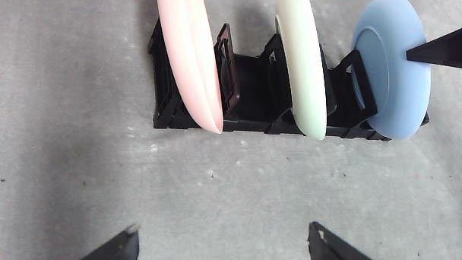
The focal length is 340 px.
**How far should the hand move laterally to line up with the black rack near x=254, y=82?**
right 4.2 centimetres

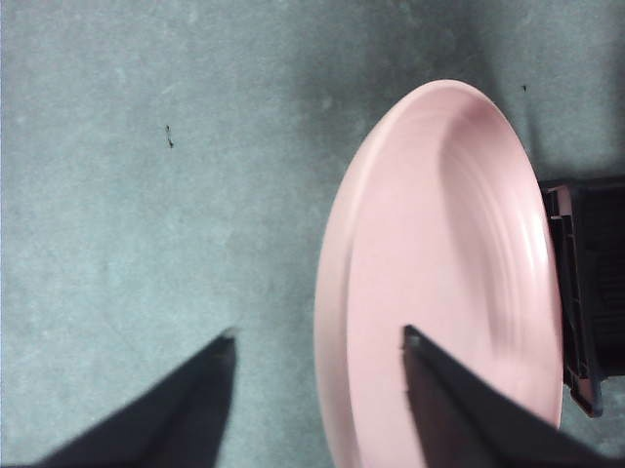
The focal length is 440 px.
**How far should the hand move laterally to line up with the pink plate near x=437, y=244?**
right 5.7 centimetres

